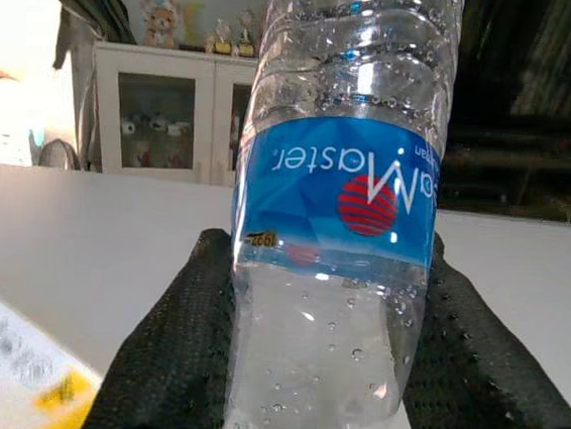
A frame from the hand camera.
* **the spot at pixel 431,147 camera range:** 3.2 inches
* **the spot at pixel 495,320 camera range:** 2.6 inches
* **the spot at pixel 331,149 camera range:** 2.9 inches
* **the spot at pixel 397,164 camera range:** 2.9 inches
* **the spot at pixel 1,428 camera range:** 6.4 inches
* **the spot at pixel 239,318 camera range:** 3.0 inches
